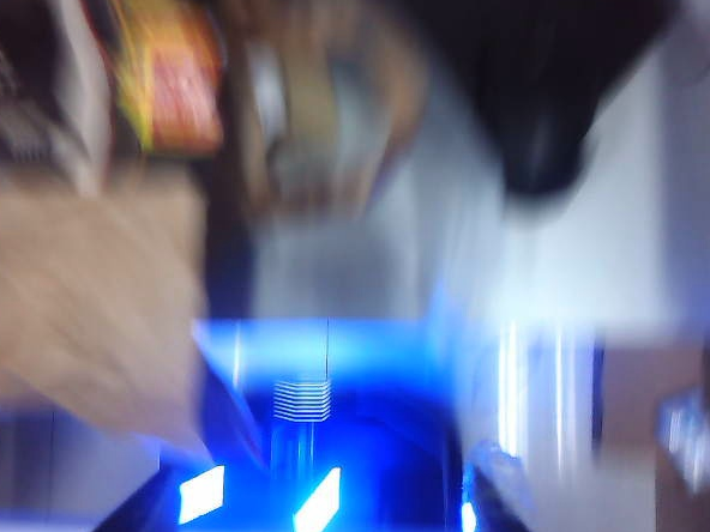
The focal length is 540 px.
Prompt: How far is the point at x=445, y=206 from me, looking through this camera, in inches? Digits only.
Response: 13.0

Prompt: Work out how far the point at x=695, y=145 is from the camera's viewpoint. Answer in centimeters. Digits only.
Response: 30.4

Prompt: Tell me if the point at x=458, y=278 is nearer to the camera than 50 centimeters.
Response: Yes.

